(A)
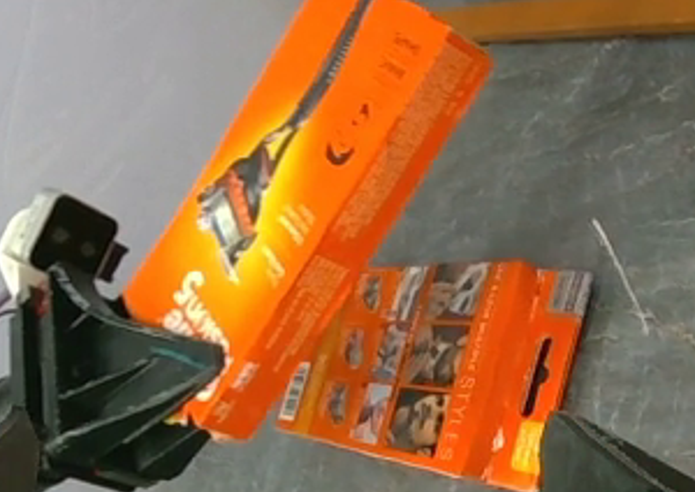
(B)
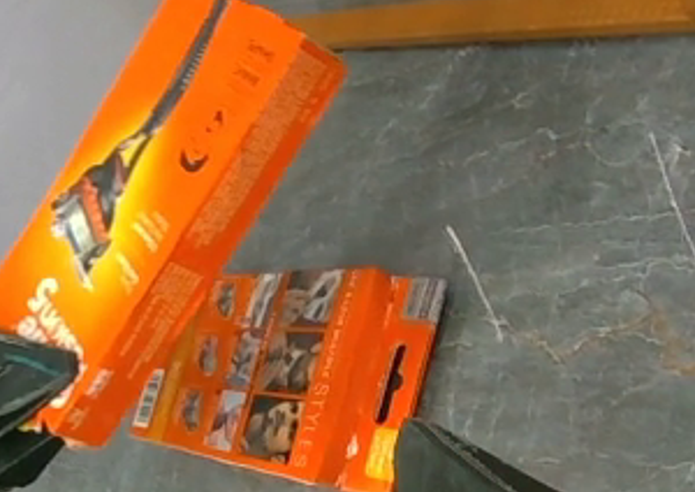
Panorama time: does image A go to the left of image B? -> yes
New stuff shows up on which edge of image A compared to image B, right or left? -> left
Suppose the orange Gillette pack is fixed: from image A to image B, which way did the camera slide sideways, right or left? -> right
